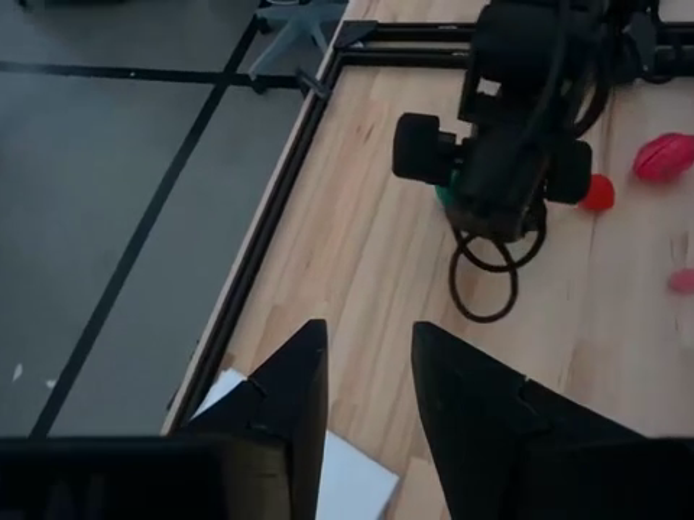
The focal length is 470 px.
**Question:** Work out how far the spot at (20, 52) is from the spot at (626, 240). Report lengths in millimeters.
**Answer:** approx. 3273 mm

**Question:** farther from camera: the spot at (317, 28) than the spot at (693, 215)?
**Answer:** yes

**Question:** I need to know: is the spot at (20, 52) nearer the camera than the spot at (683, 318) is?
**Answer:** no

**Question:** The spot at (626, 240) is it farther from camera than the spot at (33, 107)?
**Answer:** no

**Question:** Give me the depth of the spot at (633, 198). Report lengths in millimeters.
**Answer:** approx. 558 mm

